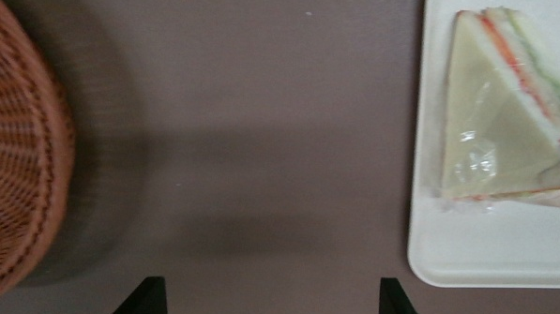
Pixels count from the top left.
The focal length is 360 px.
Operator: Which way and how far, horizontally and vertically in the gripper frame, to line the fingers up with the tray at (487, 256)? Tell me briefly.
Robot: Move 177 millimetres to the right and 53 millimetres down.
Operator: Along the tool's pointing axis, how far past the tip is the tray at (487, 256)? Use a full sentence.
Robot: In the pointing direction, the distance still to close between the jaws and the tray at (487, 256) is 150 millimetres.
